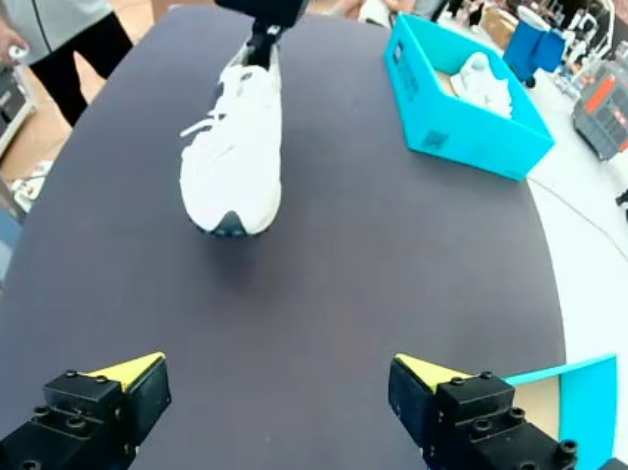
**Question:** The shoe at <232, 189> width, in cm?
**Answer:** Approx. 9.1 cm

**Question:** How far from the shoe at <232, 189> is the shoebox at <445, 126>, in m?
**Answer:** Approx. 0.402 m

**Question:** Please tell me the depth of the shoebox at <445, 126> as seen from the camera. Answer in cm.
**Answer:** Approx. 45.3 cm

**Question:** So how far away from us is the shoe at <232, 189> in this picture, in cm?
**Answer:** Approx. 27.7 cm

